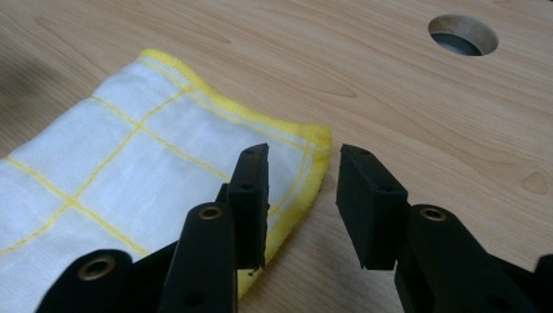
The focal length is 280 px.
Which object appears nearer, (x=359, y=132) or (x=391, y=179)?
(x=391, y=179)

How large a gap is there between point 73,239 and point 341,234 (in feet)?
0.396

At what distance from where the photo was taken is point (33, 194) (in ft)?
0.435

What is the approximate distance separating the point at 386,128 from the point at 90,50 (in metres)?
0.207

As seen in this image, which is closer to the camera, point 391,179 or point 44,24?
point 391,179

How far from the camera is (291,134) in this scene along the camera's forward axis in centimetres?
15.0

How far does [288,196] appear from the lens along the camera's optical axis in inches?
4.70

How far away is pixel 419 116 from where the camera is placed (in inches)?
6.69

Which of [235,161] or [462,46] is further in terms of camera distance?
[462,46]

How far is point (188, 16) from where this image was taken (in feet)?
0.723

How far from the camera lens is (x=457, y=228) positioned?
64mm

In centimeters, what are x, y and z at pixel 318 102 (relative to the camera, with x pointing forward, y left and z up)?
(17.6, -2.6, 3.3)

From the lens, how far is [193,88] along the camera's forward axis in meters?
0.162

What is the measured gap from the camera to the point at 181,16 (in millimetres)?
220

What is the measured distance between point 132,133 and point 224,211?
97mm

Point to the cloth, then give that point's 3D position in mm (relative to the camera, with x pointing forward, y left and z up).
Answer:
[123, 162], at (137, 74, -3)

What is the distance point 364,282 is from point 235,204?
0.266 feet

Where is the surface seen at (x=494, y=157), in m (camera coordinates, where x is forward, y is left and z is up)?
(0.156, -0.121, -0.001)
